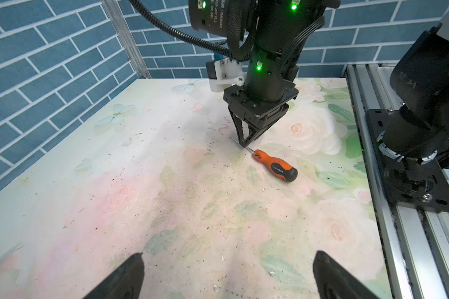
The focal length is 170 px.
The screwdriver, left of the hand or right of it?
Answer: Compared with the jaws, the screwdriver is off to the right.
Would the screwdriver remain out ahead of the end effector after it moves 30 centimetres forward? (Y/N)
Answer: N.
